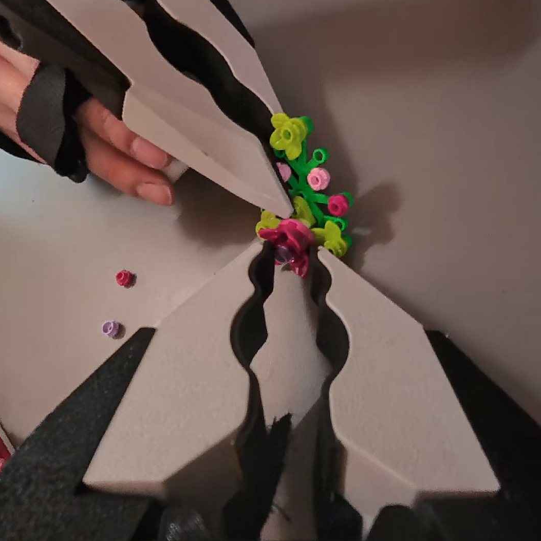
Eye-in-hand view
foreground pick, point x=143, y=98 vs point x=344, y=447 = point x=344, y=447
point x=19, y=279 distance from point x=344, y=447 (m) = 0.221
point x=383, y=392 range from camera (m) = 0.077
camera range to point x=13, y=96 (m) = 0.169
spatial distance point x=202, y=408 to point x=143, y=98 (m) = 0.101
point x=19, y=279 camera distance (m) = 0.230
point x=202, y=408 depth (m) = 0.075
